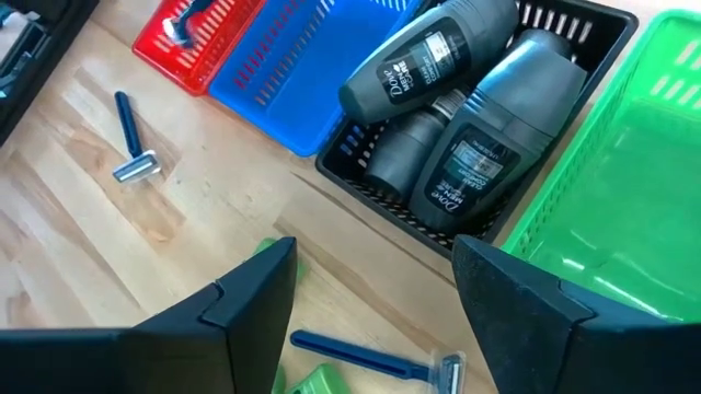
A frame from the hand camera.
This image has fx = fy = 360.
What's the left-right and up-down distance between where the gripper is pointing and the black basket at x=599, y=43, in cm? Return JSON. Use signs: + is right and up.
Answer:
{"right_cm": 12.6, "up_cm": 6.6}
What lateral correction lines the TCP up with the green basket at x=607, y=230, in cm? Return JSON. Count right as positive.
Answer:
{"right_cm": 13.9}
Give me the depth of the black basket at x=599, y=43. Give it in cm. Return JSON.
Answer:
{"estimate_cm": 19.3}
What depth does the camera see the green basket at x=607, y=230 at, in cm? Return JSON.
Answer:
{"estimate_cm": 20.5}
